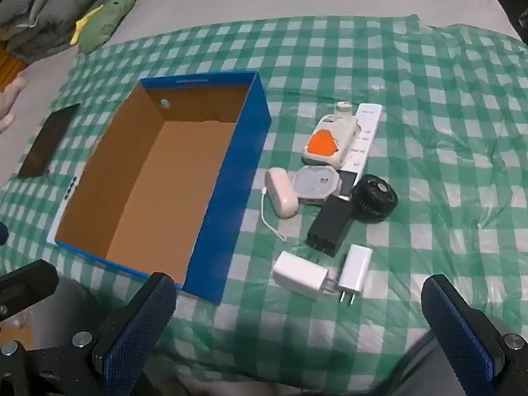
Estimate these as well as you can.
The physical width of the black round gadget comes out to 5.6cm.
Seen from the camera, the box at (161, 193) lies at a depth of 45.2cm.
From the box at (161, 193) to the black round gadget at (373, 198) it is 32.9cm.
